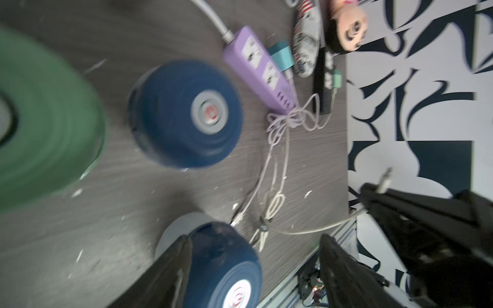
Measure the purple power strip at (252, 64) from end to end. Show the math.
Physical span: about 15.3 cm
Edge pixels: (233, 39), (288, 112)
Span in the image = sqrt((288 - 233)^2 + (112 - 39)^2) = 91 px
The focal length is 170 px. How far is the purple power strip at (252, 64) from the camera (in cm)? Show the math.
Distance = focal length * physical span / span in the image = 170 * 15.3 / 91 = 28.6 cm
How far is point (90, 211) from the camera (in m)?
0.169
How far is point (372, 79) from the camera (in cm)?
61.3
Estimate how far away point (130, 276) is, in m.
0.191
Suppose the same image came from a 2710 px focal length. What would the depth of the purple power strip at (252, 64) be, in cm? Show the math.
Distance = focal length * physical span / span in the image = 2710 * 15.3 / 91 = 455.6 cm
